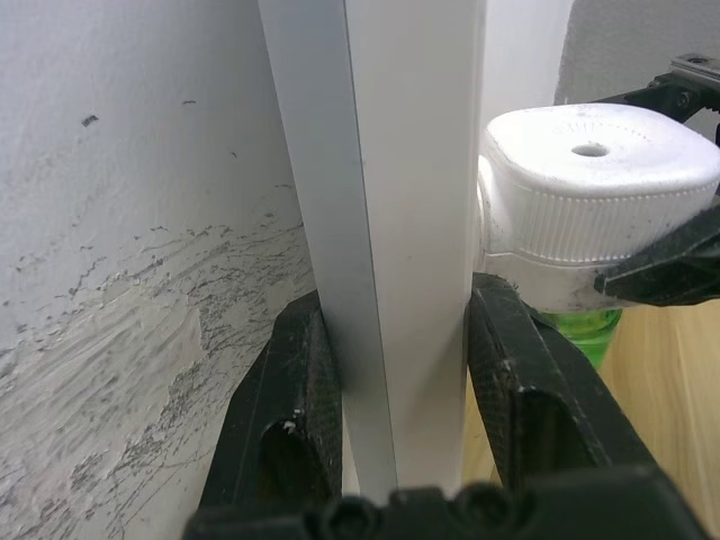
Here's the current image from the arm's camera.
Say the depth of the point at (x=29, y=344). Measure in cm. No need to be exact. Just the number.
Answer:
10
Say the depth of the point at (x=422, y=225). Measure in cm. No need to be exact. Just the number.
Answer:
7
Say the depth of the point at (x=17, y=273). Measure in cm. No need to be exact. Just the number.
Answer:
9
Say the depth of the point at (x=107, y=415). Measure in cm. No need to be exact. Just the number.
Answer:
12
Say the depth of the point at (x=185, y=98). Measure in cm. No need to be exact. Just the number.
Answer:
11
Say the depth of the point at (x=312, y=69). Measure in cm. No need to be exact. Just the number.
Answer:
6
